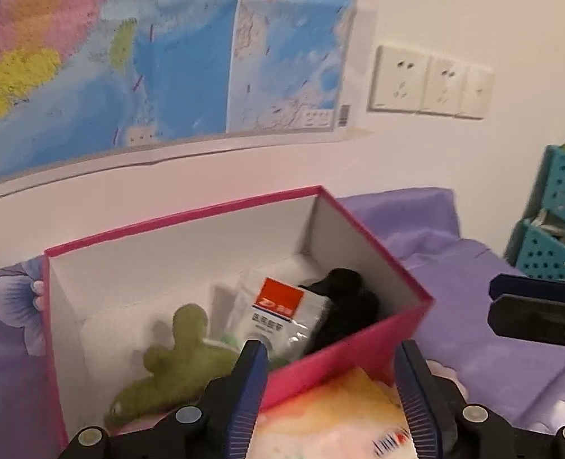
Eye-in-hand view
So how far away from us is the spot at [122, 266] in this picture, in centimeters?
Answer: 29.9 centimeters
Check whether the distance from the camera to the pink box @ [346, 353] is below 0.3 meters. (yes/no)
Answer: yes
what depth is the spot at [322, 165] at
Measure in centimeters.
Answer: 42.6 centimeters
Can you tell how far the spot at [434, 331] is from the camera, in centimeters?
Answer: 33.7 centimeters
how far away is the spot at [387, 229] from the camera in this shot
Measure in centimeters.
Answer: 48.9 centimeters
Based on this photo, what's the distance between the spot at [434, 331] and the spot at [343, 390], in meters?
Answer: 0.166 meters
